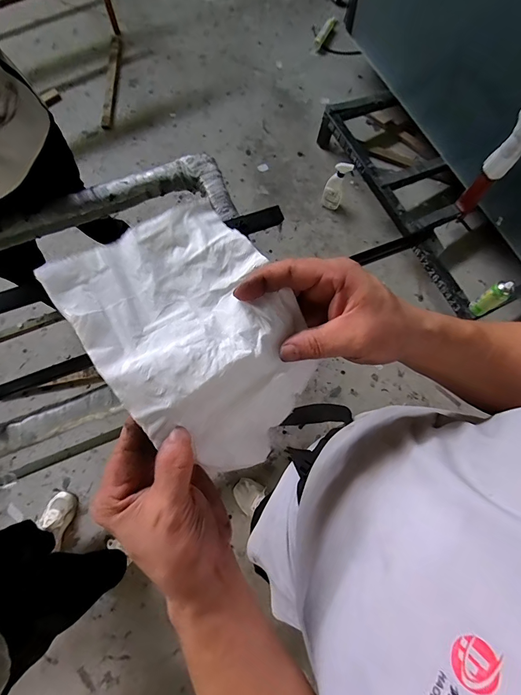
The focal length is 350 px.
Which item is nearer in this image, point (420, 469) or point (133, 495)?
point (133, 495)

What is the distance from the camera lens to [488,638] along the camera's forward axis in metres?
0.176

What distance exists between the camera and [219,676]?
246mm

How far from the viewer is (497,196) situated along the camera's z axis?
146.7 cm

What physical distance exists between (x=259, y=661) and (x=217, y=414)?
0.599ft

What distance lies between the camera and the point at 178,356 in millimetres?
256

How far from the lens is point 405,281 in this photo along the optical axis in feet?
5.171

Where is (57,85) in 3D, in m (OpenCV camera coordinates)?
(-1.115, -1.439, 1.925)

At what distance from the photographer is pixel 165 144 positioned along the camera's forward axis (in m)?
1.848

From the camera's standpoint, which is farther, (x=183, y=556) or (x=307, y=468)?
(x=307, y=468)

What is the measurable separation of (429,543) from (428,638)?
0.052 m

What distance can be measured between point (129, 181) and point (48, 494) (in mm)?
1244

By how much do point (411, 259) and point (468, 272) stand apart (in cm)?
33.1

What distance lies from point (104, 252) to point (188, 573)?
0.788ft

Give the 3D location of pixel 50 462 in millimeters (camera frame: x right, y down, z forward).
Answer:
(-654, 357, 1089)

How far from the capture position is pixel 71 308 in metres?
0.241

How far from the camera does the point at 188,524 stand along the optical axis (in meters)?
0.230

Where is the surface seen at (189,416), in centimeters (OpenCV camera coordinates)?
(-5.2, 5.1, 25.7)

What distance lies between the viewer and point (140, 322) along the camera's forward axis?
26.5 cm

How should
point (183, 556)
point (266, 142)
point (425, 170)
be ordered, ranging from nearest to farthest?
point (183, 556) → point (425, 170) → point (266, 142)

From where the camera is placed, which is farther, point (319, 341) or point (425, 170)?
point (425, 170)

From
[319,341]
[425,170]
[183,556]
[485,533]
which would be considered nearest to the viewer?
[485,533]

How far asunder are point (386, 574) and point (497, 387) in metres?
0.209
